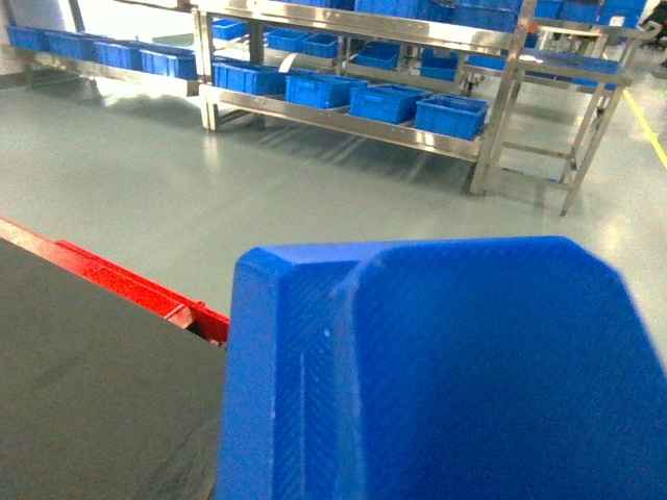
By how much does the camera's distance to the surface at (437, 119) exceed its distance to the surface at (28, 323)?
approx. 194.4 centimetres
quick q: the surface at (270, 444) farther from cam than the surface at (93, 259)?
no
From the camera, how far is the surface at (459, 333)?
approx. 7.2 centimetres
Roughly how far is the surface at (408, 400) from the surface at (437, 119) in the actual scene?
approx. 249.4 centimetres
Can you estimate how far the surface at (93, 259) is from the surface at (270, 444)?
approx. 54.8 centimetres
How far into the scene is the surface at (317, 310), counting from the camera?
approx. 7.7 centimetres
I want to know how far the surface at (408, 400) is from the camera.
approx. 6.4 centimetres
